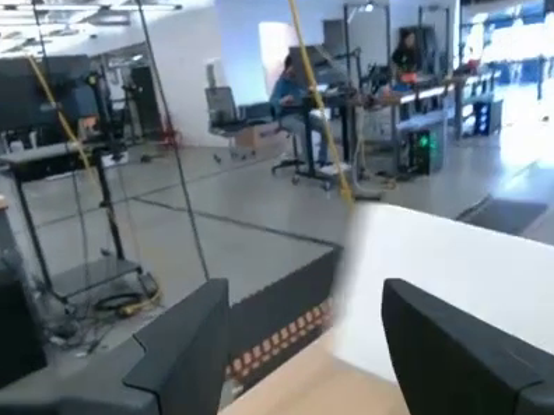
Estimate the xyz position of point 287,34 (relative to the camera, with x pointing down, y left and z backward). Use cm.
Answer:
(-233.1, -13.8, -617.3)

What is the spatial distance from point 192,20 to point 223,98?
1.089 metres

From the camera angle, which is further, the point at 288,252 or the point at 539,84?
the point at 539,84

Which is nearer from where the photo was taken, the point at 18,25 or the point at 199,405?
the point at 199,405

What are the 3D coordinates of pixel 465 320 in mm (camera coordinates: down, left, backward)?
(20, -33, -80)

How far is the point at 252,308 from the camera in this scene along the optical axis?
248.5 centimetres

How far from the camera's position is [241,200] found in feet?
15.417

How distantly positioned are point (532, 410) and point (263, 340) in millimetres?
2199

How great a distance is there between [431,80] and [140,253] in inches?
144.73

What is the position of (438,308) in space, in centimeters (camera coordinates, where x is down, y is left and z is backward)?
(1.9, -3.0, -8.5)

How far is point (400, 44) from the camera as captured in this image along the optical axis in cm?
518.6

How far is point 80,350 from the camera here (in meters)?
2.318

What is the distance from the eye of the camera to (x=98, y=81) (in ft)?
8.753

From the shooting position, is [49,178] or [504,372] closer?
[504,372]

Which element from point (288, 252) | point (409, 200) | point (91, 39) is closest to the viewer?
point (288, 252)

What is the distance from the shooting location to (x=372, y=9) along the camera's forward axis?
519.3 cm

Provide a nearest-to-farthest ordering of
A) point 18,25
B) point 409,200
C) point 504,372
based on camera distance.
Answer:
point 504,372 < point 409,200 < point 18,25

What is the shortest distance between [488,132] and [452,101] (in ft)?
1.930

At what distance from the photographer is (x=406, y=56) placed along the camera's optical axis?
5.179m

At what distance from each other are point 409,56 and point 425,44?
24.0 centimetres

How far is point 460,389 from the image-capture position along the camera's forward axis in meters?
0.071

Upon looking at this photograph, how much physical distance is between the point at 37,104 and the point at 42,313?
1.214m

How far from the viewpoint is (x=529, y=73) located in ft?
16.730
